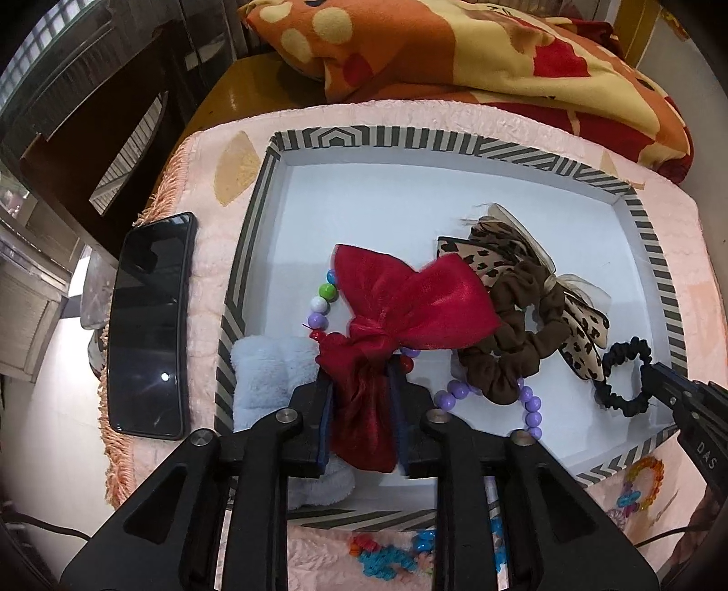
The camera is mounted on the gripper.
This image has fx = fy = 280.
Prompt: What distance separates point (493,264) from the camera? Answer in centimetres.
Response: I'd estimate 15.0 centimetres.

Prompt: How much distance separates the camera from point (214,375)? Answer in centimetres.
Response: 14.6 centimetres from the camera.

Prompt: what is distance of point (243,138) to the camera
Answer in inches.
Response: Depth: 7.6 inches.

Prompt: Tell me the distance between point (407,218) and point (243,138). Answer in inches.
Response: Roughly 6.0 inches in a straight line.

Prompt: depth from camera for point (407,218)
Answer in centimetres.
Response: 17.8 centimetres from the camera.

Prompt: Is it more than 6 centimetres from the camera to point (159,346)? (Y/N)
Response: Y

